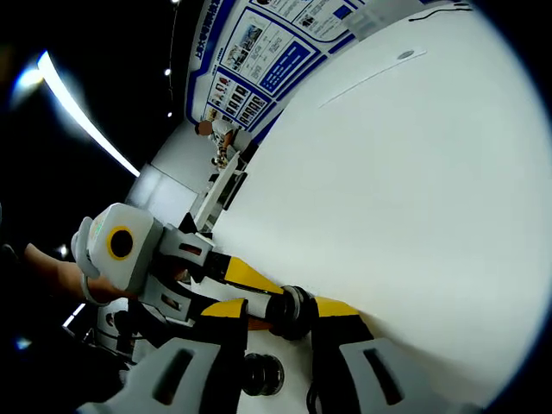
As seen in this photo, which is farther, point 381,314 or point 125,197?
point 125,197

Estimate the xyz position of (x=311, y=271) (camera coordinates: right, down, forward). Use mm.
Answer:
(28, 50, 150)

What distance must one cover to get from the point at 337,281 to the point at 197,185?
4.44 metres

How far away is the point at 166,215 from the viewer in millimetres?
3684

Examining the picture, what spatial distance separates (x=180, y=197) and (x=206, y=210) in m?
2.35

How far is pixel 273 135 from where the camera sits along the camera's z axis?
2.136ft

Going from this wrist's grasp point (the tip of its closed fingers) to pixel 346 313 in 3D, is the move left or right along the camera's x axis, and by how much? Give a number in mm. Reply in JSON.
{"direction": "right", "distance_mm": 31}

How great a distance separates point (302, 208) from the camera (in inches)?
8.56

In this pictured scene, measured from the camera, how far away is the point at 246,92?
7.959 ft

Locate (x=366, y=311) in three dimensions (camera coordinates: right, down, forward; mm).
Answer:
(53, 60, 89)

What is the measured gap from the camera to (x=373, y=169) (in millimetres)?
148

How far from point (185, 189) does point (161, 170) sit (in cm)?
81.5

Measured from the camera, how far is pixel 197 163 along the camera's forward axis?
401.1 centimetres

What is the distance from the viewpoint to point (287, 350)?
116 millimetres

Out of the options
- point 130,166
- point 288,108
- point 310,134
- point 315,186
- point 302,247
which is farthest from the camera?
point 130,166

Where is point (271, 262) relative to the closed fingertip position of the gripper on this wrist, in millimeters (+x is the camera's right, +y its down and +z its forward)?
(-14, -3, 85)

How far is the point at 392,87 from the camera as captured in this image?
172 millimetres

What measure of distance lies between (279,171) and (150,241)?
11.22 inches

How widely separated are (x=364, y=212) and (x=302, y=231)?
0.08 m

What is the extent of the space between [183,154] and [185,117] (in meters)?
1.02

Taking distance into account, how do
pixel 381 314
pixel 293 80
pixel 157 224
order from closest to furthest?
pixel 381 314, pixel 157 224, pixel 293 80

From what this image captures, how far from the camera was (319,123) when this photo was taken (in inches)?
12.66

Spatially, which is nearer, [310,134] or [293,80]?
[310,134]

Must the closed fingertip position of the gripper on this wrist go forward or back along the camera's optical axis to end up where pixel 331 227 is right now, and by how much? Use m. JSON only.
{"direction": "forward", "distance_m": 0.033}

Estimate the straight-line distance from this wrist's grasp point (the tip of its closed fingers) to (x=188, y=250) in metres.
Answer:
0.09

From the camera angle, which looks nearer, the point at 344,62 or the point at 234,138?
the point at 344,62

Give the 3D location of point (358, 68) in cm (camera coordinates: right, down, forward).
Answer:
(19.9, -36.4, 31.9)
